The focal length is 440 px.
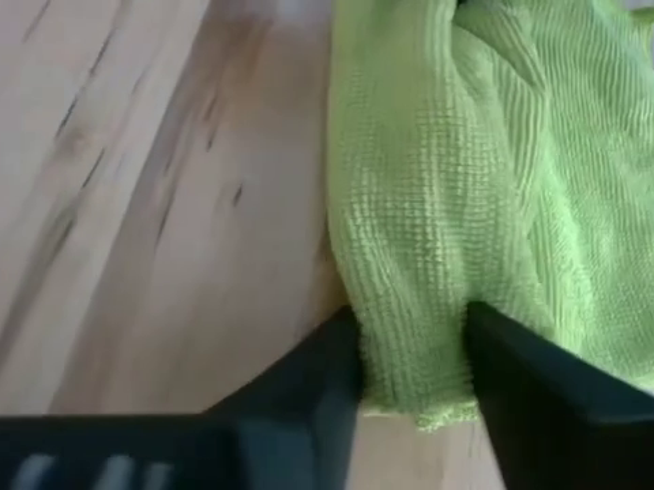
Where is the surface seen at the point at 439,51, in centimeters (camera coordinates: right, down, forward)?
(2.8, -4.8, 10.6)

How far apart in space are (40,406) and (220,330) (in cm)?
3.4

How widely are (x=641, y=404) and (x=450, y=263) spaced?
4.6cm

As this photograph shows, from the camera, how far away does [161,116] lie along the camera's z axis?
10.6 cm

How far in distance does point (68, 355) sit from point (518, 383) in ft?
0.277

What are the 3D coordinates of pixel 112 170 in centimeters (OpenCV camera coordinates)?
(-4.6, -1.6, 10.0)

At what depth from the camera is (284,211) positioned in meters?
0.109

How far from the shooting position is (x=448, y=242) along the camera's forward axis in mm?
96

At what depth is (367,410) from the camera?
0.310ft

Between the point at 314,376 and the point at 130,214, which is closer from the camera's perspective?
the point at 314,376

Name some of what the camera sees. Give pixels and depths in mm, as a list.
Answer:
- towel [547,204]: 116 mm

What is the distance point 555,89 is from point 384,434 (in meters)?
0.114

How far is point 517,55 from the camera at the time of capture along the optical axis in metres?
0.122

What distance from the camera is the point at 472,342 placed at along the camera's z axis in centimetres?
9.5

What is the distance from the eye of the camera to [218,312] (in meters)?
0.100

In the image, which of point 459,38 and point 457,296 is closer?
point 457,296

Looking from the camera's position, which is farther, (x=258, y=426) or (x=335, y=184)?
(x=335, y=184)

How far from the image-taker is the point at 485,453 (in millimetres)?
109
